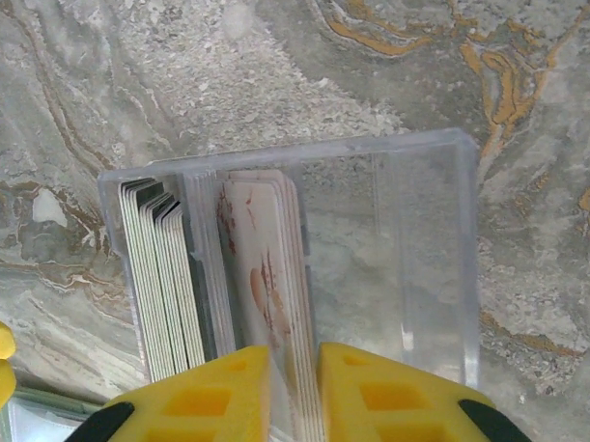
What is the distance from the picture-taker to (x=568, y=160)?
0.375 ft

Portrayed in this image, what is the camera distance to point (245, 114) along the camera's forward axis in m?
0.142

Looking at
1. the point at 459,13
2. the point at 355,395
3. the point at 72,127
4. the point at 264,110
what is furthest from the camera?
the point at 72,127

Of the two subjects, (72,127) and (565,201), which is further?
(72,127)

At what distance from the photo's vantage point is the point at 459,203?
12.6 centimetres

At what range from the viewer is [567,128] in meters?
0.113

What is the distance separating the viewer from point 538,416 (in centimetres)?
13.2

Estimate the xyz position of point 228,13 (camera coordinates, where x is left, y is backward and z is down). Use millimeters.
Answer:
(24, -136, -76)

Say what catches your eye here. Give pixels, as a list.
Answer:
- clear box (416, 276)

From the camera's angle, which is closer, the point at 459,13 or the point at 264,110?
the point at 459,13

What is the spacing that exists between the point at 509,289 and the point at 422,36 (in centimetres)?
8.8

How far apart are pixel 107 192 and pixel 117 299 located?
0.169 feet

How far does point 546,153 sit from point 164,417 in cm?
12.5

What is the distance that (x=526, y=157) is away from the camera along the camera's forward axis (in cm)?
11.8

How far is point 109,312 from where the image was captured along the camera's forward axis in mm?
182

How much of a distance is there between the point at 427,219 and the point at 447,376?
0.196 ft

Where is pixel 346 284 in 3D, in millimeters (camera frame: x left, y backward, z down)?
(-19, -143, 24)

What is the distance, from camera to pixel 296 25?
13.0cm
